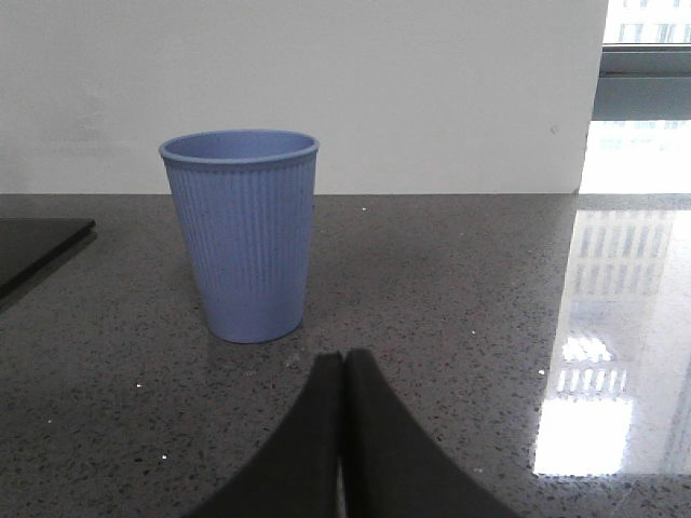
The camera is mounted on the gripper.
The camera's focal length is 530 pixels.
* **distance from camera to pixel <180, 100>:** 54.2 centimetres
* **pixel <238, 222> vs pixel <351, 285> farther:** pixel <351, 285>
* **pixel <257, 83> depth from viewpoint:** 53.1 centimetres
